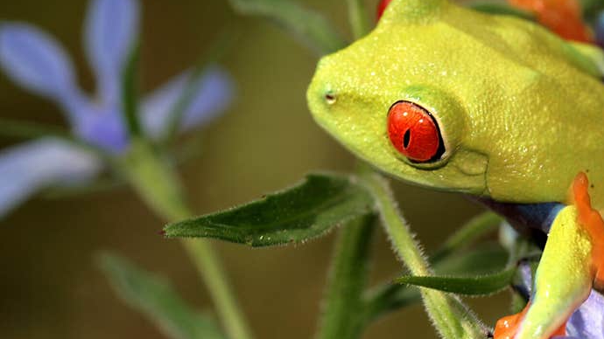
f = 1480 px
<question>distance camera the green leaf at pixel x=284, y=214</question>
<answer>approximately 0.167 m</answer>
<question>distance the green tree frog at pixel x=521, y=142 and the green leaf at pixel x=284, y=214</question>
<answer>approximately 0.028 m</answer>
<question>How far does the green tree frog at pixel x=521, y=142 lie from the point of view of this shot?</question>
<answer>approximately 0.162 m</answer>
